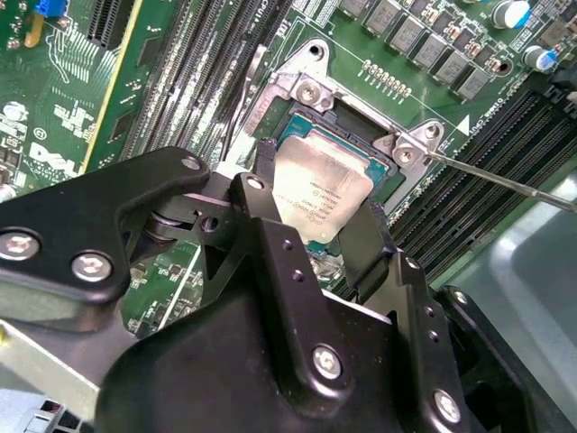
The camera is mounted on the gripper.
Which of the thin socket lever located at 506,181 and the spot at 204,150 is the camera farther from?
The spot at 204,150, by depth.
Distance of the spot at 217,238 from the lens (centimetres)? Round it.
Close to 11 centimetres.
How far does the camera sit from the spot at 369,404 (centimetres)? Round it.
I'd estimate 7 centimetres.
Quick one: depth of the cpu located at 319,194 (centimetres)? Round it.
Estimated at 15 centimetres.
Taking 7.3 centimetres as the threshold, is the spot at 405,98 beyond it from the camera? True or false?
True
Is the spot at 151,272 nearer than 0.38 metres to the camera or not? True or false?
True
